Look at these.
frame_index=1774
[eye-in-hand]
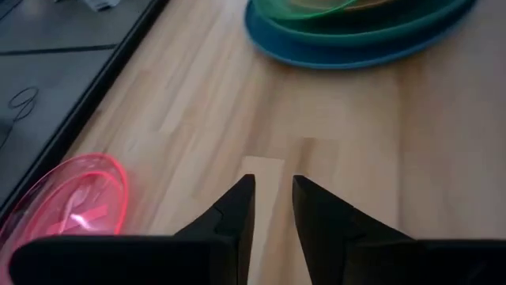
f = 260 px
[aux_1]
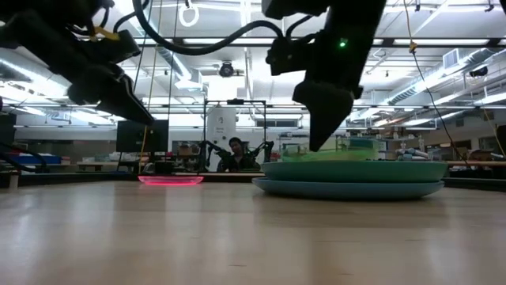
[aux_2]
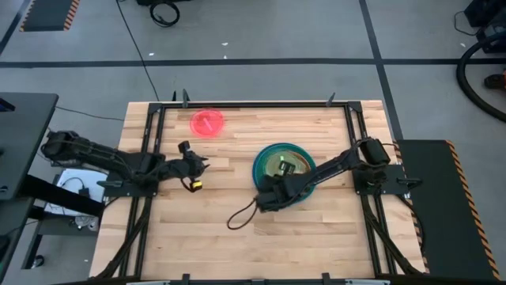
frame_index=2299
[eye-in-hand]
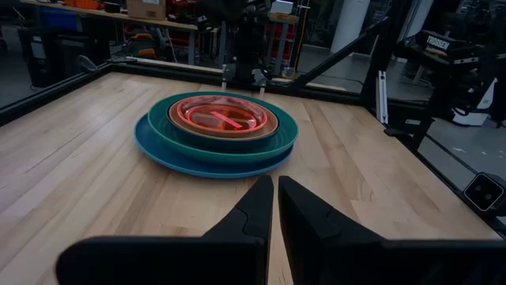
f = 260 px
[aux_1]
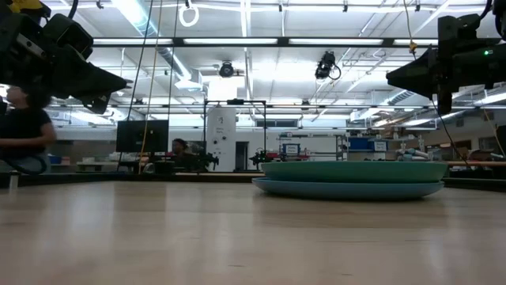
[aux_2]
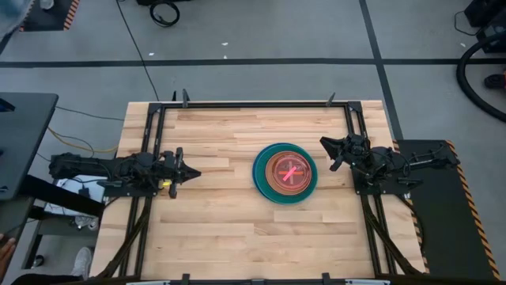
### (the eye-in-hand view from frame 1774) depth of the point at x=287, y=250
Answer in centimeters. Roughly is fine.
20

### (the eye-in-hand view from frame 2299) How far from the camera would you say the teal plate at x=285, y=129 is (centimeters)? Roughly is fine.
45

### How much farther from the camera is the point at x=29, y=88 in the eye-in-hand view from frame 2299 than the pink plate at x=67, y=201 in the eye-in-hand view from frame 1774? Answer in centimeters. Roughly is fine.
240

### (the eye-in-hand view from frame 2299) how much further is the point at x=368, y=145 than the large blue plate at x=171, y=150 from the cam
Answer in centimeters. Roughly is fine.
19

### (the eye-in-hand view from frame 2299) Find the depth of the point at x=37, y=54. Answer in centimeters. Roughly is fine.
269

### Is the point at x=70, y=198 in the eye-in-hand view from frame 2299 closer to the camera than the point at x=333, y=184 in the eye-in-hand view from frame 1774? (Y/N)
N.

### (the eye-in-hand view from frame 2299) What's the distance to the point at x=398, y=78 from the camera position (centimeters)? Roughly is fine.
468

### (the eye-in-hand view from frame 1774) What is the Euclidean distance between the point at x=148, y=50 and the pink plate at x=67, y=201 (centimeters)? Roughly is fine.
26

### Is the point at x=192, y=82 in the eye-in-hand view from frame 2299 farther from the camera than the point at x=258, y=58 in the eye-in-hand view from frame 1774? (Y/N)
Y.

